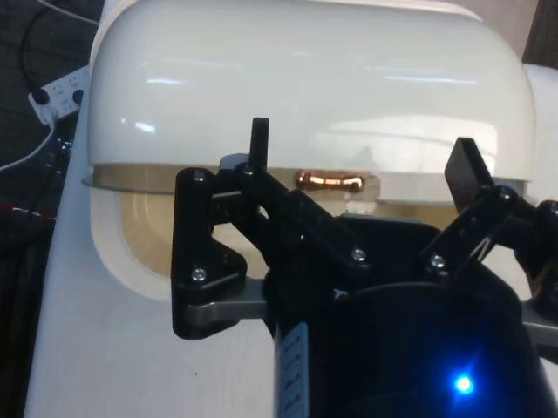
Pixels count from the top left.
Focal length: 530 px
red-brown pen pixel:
Not in frame
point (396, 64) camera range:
349 millimetres
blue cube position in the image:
Blue cube not found
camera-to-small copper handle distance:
325 millimetres
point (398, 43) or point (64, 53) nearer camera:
Point (398, 43)
